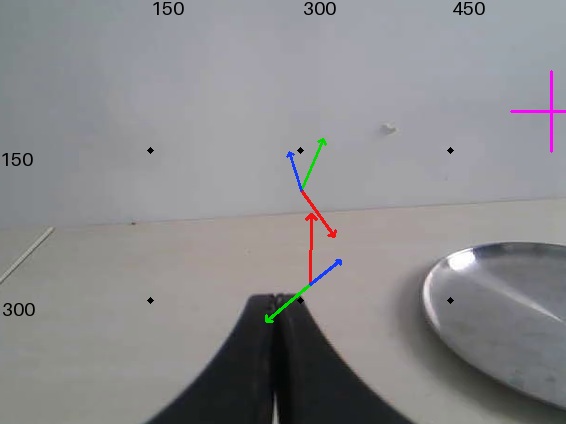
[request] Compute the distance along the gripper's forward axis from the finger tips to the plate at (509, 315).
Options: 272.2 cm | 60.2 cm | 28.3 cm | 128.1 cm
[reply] 28.3 cm
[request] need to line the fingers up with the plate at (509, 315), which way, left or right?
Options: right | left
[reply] right
